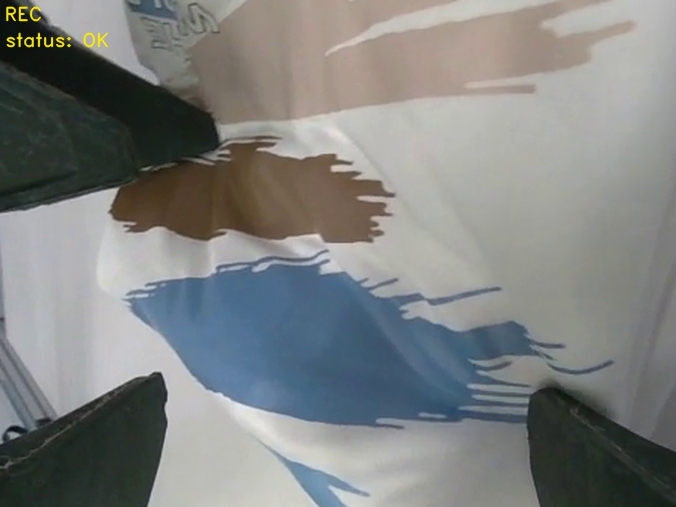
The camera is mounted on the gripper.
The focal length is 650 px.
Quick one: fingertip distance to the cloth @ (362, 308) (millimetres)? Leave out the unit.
26
